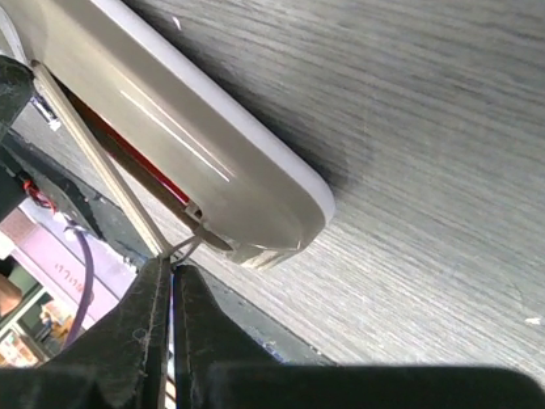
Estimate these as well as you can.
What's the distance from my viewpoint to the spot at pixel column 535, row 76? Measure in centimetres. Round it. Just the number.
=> 8
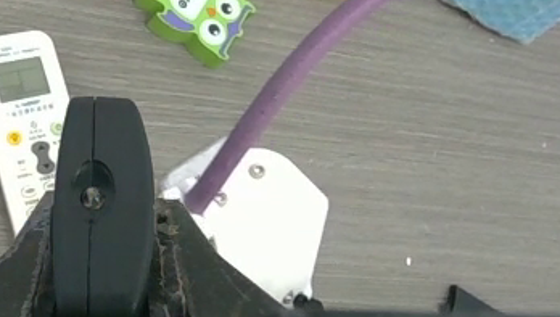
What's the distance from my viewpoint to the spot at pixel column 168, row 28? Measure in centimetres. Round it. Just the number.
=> 43
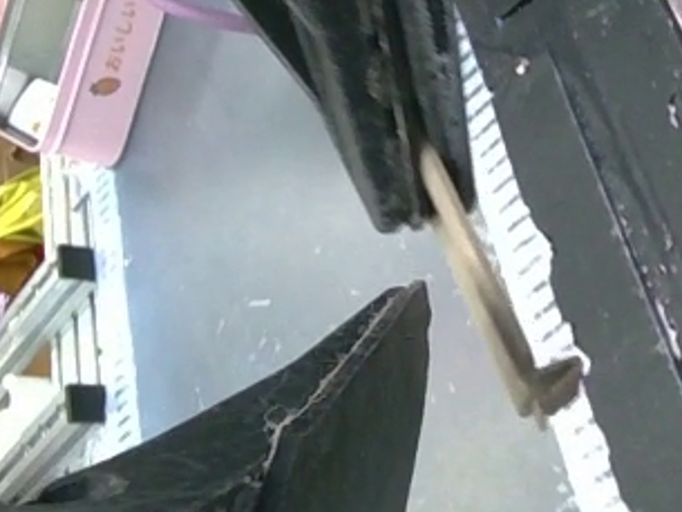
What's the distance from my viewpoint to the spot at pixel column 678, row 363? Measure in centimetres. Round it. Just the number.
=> 35
